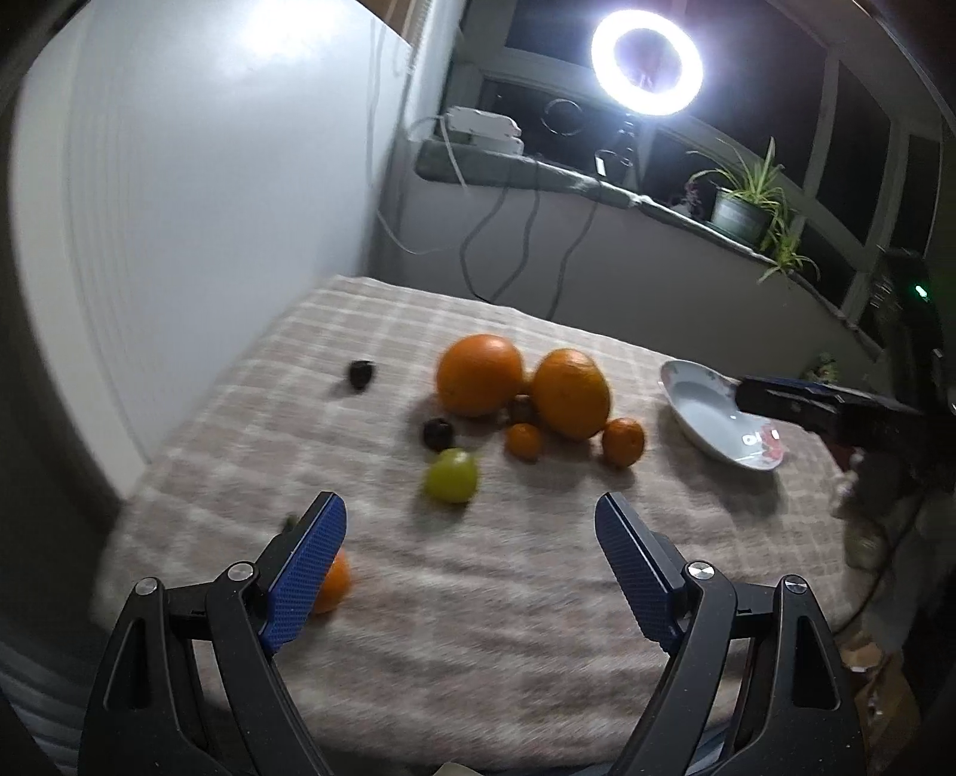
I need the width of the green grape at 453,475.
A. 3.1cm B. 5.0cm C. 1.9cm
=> A
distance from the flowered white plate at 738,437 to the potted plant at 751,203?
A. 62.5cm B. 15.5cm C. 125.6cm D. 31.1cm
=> A
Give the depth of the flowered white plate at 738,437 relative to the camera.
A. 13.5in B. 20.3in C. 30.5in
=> A
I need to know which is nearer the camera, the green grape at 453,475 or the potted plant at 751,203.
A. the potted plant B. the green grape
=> B
